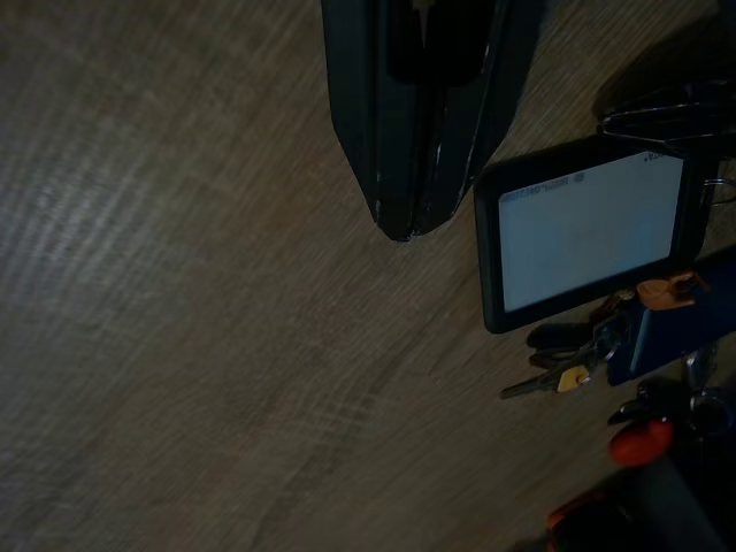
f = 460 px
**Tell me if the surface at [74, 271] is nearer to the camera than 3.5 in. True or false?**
false

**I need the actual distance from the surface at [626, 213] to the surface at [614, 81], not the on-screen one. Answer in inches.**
Around 2.2 in.

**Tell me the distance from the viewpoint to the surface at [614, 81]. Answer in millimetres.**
Looks like 148 mm.

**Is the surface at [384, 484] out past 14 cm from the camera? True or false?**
true

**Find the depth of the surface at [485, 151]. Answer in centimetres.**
It's roughly 7.4 cm from the lens.

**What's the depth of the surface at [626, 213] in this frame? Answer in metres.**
Approximately 0.182 m.

